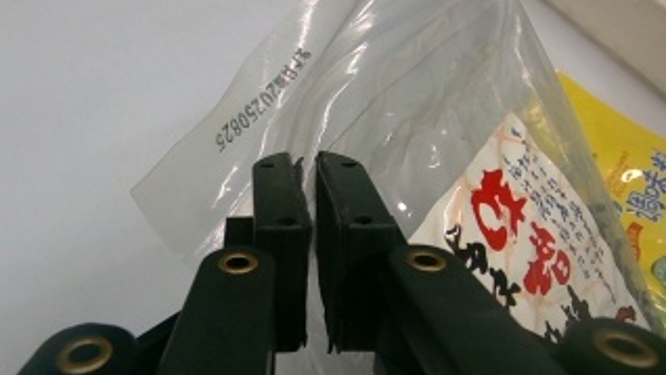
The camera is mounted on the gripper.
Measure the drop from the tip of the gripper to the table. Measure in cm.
I'd estimate 11.6 cm.
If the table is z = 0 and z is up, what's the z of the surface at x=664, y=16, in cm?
It's 4.8 cm up.
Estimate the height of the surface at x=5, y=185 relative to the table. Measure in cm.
Its height is 0.0 cm.
